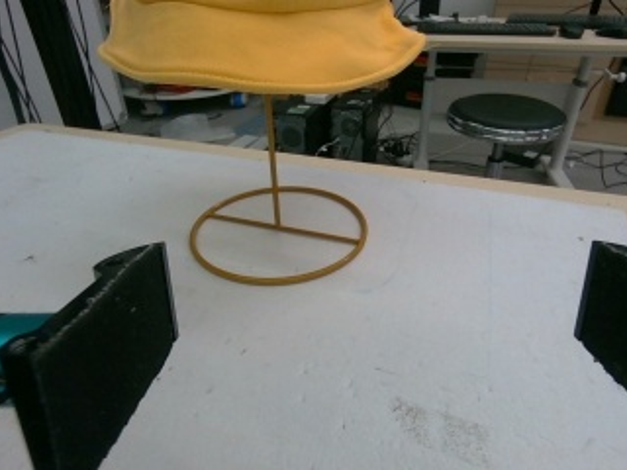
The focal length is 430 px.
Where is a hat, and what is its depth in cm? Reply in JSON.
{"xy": [255, 46], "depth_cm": 22.1}
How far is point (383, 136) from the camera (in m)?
2.334
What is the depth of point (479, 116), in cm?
115.7
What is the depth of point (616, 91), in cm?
217.7
